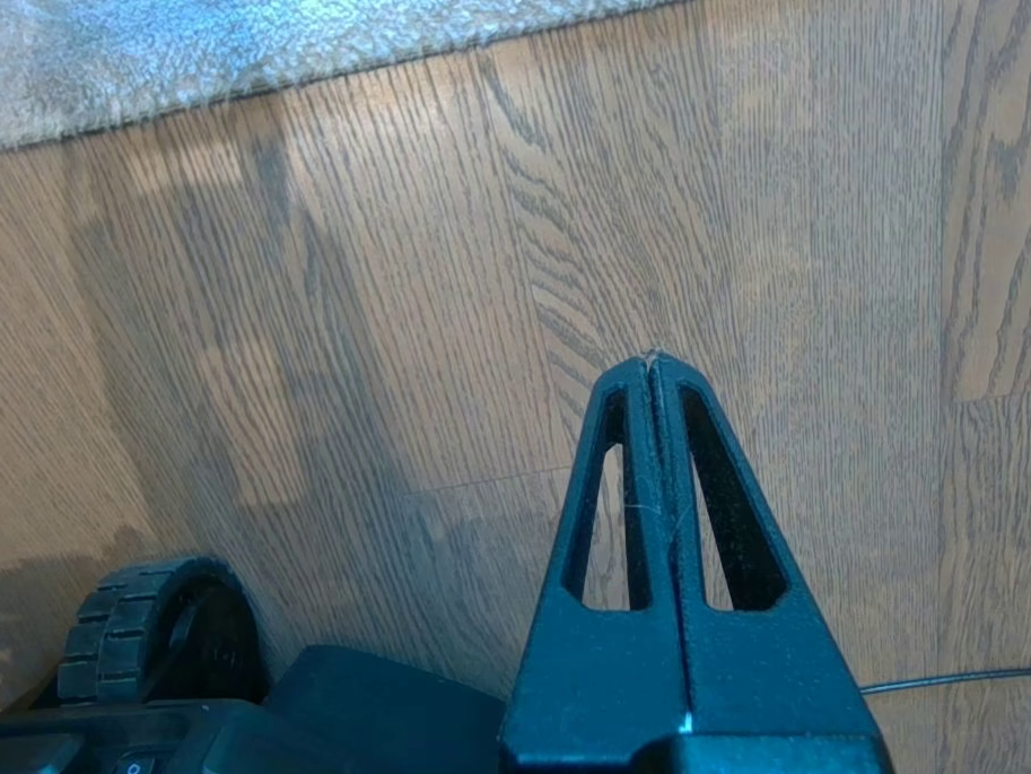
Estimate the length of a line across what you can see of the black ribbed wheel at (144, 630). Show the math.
Physical size ~ 12.3 cm
Edges: (69, 632), (255, 628)
Apparent size = sqrt((255 - 69)**2 + (632 - 628)**2) = 186 px
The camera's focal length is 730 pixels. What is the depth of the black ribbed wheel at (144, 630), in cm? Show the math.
Depth = focal length * physical size / apparent size = 730 * 12.3 / 186 = 48.3 cm
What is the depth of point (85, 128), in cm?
41.5
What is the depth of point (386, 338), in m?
0.474
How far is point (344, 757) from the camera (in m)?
0.400
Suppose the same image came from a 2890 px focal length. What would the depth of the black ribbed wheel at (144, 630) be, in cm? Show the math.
Depth = focal length * physical size / apparent size = 2890 * 12.3 / 186 = 191.1 cm
